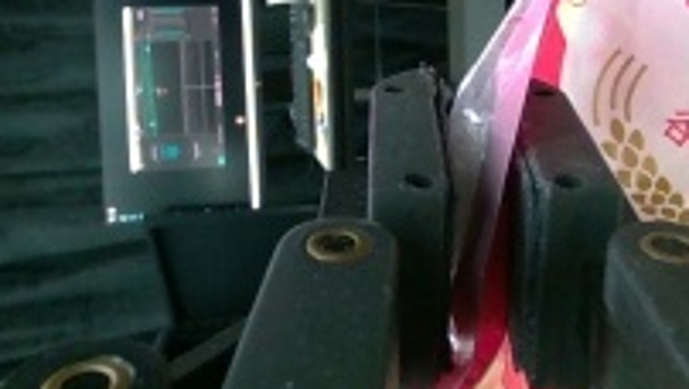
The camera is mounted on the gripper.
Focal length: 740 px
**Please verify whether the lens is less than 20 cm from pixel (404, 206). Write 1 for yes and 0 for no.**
1

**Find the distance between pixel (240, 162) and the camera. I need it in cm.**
around 179.3 cm

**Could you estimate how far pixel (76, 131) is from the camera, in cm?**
around 217.3 cm

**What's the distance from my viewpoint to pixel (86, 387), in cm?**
around 6.7 cm

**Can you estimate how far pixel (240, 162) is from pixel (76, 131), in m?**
around 0.645 m

